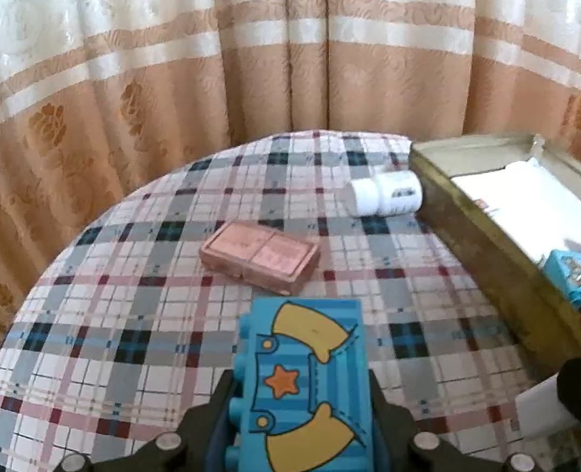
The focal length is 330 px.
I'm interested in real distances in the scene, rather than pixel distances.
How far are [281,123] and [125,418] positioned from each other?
1.295 feet

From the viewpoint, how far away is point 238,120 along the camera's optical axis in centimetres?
44.6

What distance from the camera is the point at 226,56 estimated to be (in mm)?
390

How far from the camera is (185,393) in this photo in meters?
0.155

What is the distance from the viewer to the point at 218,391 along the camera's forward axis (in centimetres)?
9.2

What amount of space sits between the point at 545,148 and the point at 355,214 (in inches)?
9.95

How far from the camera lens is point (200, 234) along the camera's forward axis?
256 millimetres

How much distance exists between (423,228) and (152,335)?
0.709 feet

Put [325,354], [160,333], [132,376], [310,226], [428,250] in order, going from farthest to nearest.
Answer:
1. [310,226]
2. [428,250]
3. [160,333]
4. [132,376]
5. [325,354]

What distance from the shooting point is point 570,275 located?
0.154 meters

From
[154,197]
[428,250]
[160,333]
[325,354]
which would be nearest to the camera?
[325,354]

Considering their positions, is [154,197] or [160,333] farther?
[154,197]

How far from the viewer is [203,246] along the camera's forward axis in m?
0.221

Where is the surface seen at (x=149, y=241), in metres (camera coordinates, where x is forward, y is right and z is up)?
(0.249, -0.113, -0.001)

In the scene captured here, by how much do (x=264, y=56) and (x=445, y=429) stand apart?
425 mm

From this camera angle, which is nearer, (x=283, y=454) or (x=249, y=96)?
(x=283, y=454)

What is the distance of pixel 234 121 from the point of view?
44.6cm

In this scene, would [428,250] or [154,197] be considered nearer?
[428,250]

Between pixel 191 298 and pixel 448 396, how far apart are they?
166 millimetres

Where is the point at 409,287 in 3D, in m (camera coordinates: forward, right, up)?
(0.206, 0.078, -0.032)

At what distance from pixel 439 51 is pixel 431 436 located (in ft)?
1.365

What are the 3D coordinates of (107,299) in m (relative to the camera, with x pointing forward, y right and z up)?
(0.204, -0.129, -0.040)

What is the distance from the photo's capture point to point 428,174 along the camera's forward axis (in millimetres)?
237
